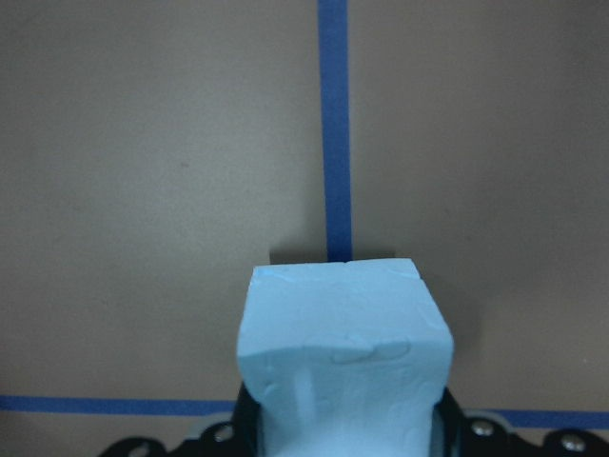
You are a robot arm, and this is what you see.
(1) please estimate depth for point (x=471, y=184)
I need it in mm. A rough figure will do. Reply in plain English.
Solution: Close to 163 millimeters.
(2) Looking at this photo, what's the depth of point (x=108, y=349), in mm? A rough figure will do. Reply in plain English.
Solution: Roughly 207 millimeters.
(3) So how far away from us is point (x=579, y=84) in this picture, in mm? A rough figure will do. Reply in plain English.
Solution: That's 149 millimeters.
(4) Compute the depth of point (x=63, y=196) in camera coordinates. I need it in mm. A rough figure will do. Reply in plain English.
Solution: Depth: 183 millimeters.
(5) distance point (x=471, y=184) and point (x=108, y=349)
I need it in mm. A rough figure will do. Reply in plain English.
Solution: They're about 177 millimeters apart.
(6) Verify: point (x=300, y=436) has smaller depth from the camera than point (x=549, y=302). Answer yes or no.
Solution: Yes
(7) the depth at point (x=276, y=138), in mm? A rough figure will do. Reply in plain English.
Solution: Looks like 165 millimeters.
